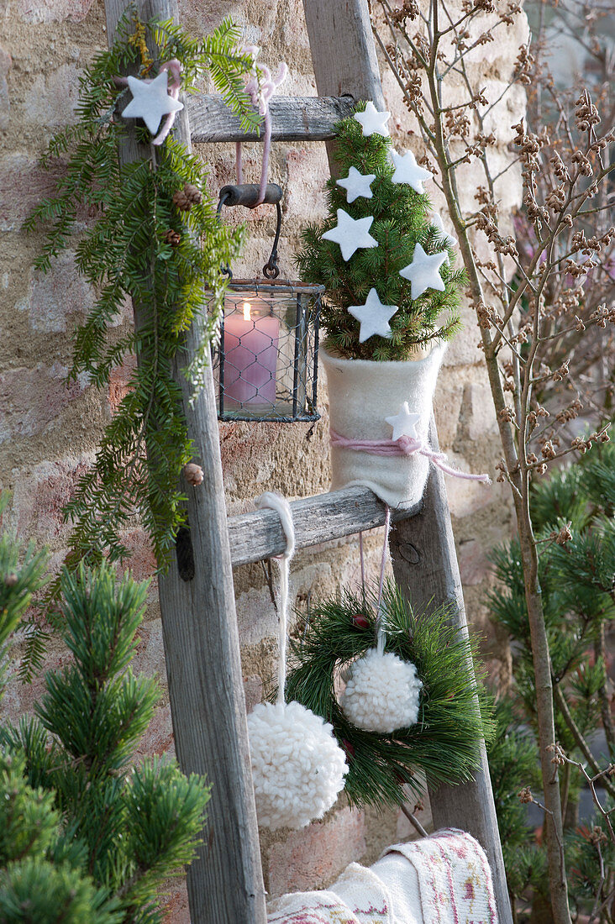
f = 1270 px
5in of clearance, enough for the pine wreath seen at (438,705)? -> no
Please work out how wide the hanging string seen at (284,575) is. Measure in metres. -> approximately 0.011m
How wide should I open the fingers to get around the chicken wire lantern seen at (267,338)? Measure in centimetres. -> approximately 11.6cm
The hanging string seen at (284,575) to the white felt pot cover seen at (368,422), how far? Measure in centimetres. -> approximately 22.2cm
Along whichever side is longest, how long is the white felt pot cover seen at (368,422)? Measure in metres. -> approximately 0.169m
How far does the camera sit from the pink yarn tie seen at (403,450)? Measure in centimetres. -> approximately 155.4cm
